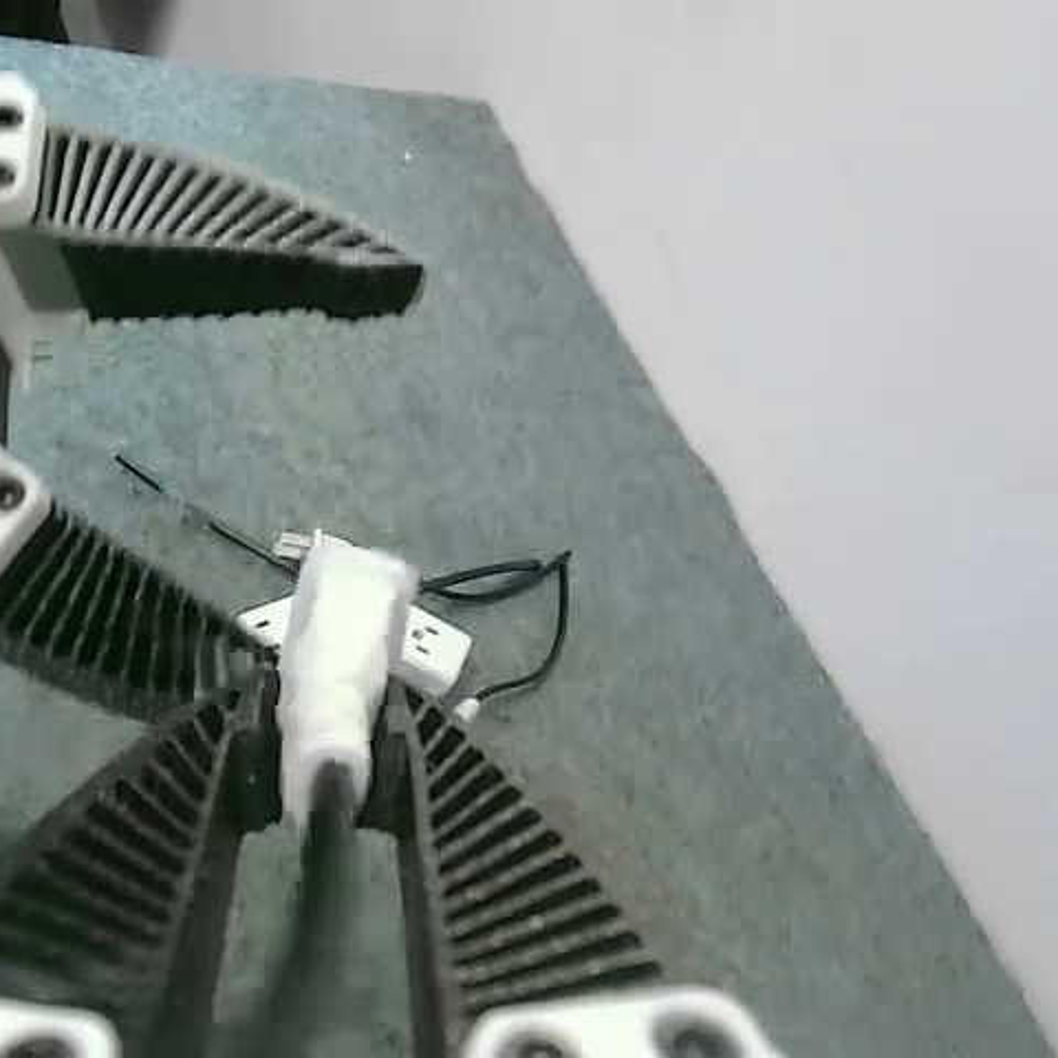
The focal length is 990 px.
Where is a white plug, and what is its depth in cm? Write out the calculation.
Position in the image: (329, 704)
Edge pixels: (280, 673), (382, 699)
Size in pixels = sqrt((382 - 280)**2 + (699 - 673)**2) = 105 px
True size ~ 1.4 cm
Distance = focal length * true size / size in pixels = 990 * 1.4 / 105 = 13.2 cm
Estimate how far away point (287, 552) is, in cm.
46.7
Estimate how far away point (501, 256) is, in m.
0.686
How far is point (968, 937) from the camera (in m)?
0.512
